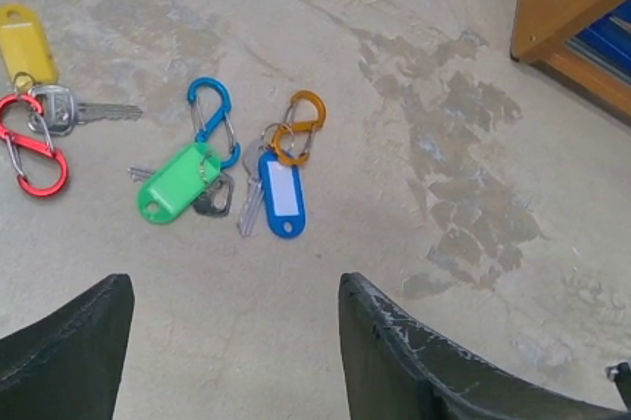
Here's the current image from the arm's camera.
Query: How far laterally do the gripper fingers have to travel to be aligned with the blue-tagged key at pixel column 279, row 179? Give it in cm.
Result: Right: 1.6 cm.
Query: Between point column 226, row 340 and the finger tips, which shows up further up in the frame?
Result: The finger tips.
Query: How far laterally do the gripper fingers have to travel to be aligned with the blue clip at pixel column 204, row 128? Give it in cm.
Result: Left: 2.2 cm.
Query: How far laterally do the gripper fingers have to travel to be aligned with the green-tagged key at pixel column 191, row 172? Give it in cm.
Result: Left: 2.7 cm.
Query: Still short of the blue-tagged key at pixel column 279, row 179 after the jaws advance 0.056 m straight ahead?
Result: Yes.
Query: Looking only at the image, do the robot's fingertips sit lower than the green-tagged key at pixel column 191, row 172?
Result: Yes.
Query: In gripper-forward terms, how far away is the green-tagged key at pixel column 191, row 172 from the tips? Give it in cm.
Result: 11.5 cm.
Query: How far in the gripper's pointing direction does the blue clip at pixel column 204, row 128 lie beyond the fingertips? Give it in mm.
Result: 140 mm.
